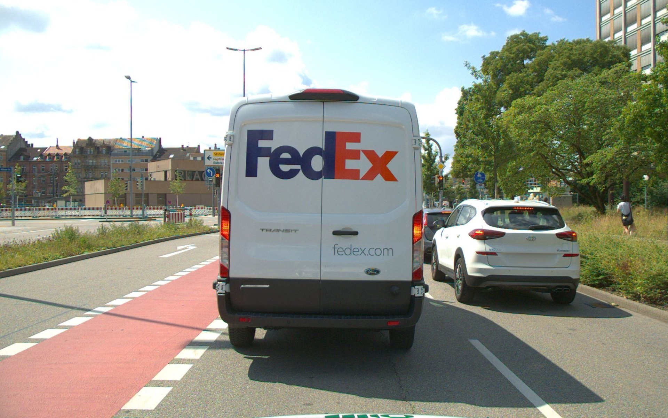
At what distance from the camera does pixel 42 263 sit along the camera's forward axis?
41.7 feet

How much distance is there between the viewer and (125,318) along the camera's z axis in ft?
24.6

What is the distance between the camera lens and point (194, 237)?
2393 centimetres

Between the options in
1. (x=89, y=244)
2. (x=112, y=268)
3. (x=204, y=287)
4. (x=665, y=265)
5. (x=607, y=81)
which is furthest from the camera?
(x=607, y=81)

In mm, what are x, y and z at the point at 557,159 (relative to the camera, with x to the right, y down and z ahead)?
(11860, -2397, 30588)

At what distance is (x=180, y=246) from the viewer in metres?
19.2

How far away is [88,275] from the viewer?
38.7 feet

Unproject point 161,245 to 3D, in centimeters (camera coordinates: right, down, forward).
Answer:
(-619, 133, 1951)

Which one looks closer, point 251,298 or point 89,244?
point 251,298

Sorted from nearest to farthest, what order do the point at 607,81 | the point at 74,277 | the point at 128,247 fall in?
the point at 74,277, the point at 128,247, the point at 607,81

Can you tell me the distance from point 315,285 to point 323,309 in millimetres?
230

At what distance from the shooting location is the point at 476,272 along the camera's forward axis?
28.5ft

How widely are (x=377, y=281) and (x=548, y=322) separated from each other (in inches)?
143

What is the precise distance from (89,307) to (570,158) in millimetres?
34127

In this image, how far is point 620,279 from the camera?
30.8 feet

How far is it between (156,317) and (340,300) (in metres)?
3.66

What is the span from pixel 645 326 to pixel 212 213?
65183 millimetres

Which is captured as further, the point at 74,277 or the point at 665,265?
the point at 74,277

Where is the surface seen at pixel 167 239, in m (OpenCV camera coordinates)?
(-6.59, 1.24, 21.57)

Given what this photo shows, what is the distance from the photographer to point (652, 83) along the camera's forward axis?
17486 mm

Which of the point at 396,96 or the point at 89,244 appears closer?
the point at 396,96

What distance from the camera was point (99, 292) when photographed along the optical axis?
376 inches

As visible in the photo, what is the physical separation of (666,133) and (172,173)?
232ft
